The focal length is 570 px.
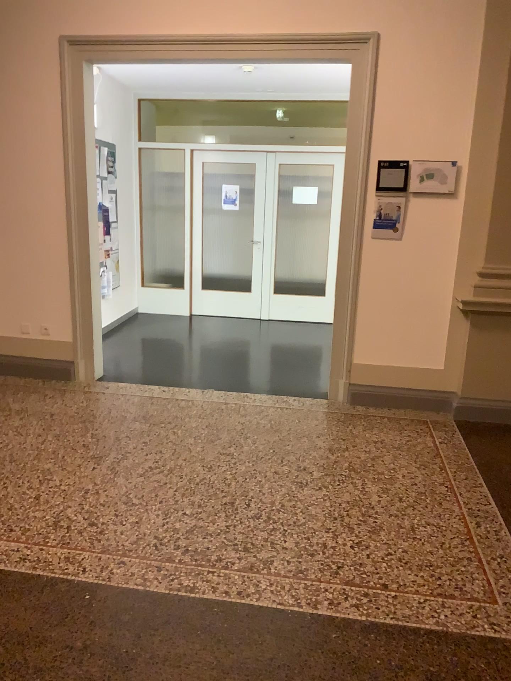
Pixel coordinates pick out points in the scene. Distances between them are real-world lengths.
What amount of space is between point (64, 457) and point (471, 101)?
11.4 ft

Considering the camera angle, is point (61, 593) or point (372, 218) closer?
point (61, 593)

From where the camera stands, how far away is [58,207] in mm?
4383

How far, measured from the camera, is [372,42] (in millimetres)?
3809

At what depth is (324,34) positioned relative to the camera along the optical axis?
151 inches

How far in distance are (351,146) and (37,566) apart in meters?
3.21

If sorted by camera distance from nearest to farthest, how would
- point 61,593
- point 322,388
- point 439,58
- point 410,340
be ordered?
1. point 61,593
2. point 439,58
3. point 410,340
4. point 322,388

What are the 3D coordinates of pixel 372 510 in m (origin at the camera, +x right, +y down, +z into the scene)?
(0.59, 0.89, 2.83)

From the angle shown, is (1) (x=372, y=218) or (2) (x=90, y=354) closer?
(1) (x=372, y=218)

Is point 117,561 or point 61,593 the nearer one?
point 61,593

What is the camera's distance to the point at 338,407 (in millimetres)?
4270

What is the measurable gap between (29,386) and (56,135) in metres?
1.93

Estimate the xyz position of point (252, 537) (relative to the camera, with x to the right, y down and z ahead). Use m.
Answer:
(-0.01, 0.93, 2.59)

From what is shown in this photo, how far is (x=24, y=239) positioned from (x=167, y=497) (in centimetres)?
265

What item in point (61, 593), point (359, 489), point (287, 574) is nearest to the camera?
point (61, 593)

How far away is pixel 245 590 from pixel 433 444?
6.12 feet

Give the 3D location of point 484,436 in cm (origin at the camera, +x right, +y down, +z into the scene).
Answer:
(153, 69, 378)

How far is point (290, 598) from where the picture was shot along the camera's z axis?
7.18ft

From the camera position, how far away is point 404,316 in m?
4.19

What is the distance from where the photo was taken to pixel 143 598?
2170 mm

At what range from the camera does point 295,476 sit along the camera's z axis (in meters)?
3.19

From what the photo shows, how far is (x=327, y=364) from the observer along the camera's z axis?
4.54m

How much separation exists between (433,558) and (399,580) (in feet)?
0.80
